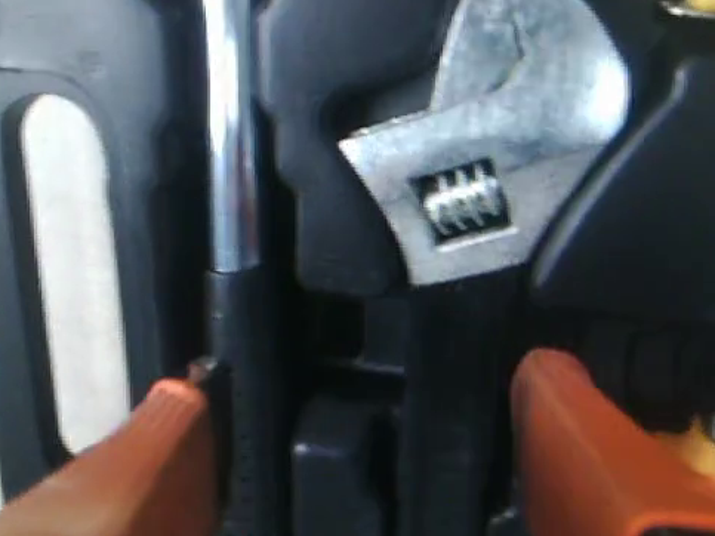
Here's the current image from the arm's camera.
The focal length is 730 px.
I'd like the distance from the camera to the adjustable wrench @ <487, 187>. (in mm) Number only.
126

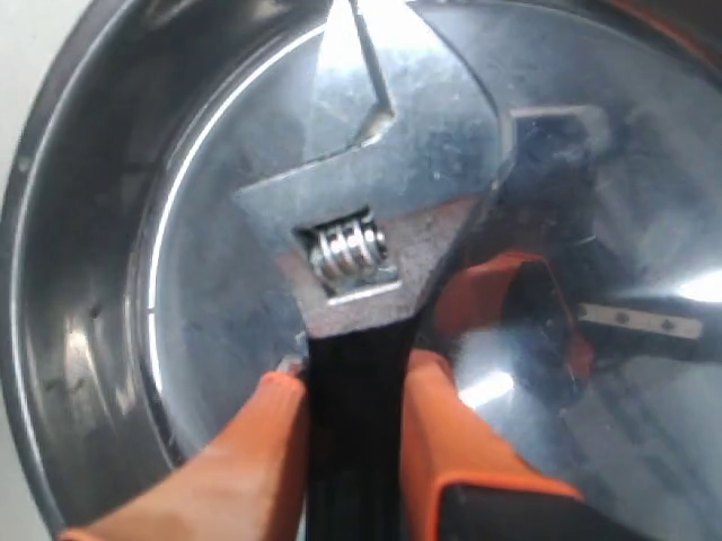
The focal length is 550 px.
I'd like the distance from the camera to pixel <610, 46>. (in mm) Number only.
126

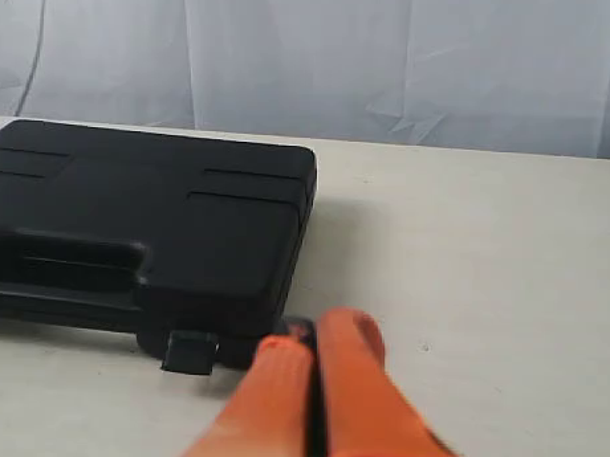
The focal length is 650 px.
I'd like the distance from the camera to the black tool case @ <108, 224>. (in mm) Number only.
404

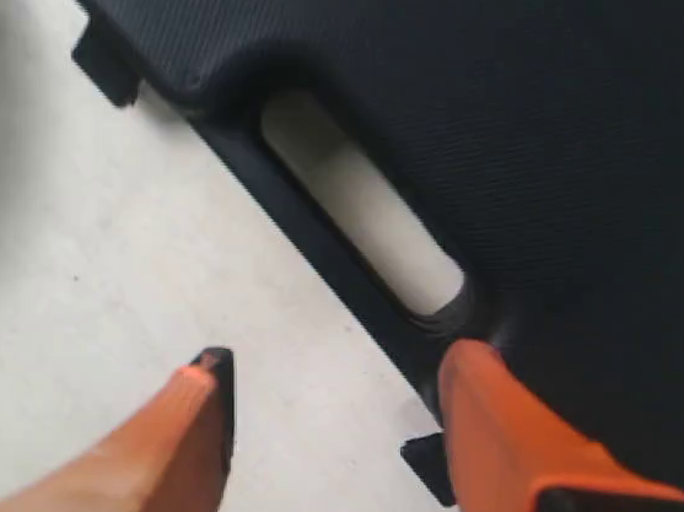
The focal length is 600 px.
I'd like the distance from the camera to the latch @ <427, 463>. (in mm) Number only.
209

